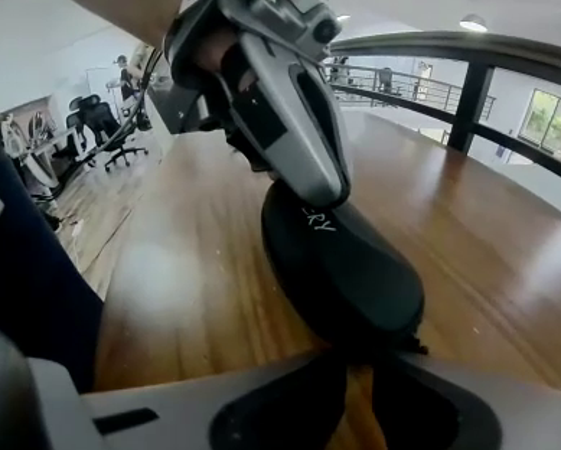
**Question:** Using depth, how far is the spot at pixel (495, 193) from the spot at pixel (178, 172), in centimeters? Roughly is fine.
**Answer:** The distance is about 51 cm.

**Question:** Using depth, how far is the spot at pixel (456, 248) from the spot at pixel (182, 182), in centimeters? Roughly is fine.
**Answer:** The distance is about 37 cm.

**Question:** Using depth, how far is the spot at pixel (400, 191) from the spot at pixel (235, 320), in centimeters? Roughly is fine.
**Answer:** The distance is about 23 cm.

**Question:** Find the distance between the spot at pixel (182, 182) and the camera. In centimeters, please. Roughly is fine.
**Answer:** 34 cm, roughly.

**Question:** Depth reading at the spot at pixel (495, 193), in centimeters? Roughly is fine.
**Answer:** Roughly 22 cm.

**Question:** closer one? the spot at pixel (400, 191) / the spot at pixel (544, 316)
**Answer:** The spot at pixel (544, 316) is closest.

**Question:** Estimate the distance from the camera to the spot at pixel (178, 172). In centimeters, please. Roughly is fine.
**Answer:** 37 cm, roughly.

